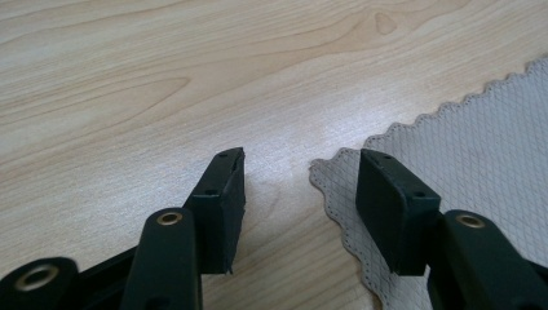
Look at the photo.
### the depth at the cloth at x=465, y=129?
About 12.6 centimeters.

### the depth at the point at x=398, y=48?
About 14.2 centimeters.

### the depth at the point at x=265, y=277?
About 10.0 centimeters.

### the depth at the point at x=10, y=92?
About 12.4 centimeters.

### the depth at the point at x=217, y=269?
About 7.4 centimeters.

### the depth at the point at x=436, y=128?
About 12.5 centimeters.

